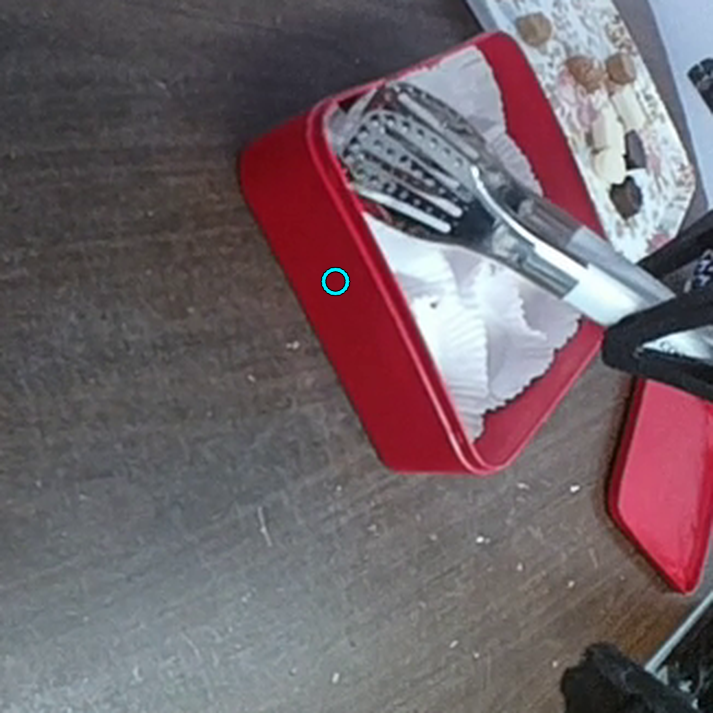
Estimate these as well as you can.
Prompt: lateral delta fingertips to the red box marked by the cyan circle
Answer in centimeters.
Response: Right 3.1 cm.

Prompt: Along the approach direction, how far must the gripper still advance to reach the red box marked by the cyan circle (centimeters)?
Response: 23.1 cm.

